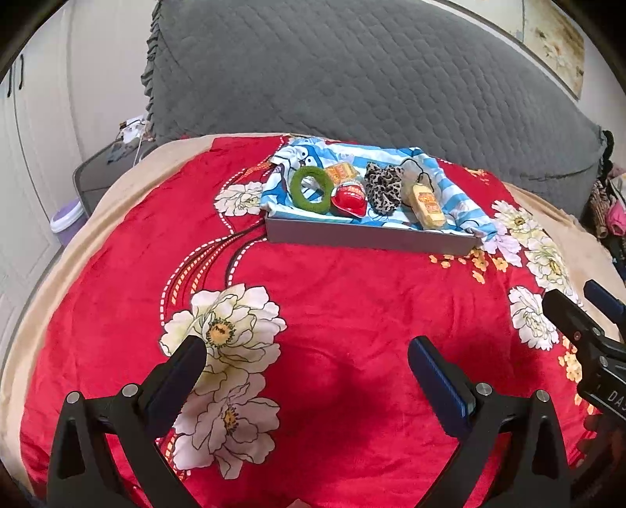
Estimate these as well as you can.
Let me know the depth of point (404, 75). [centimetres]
49.2
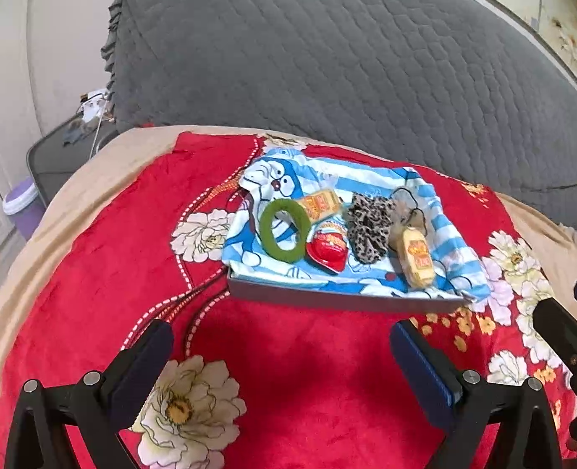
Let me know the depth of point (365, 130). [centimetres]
61.3
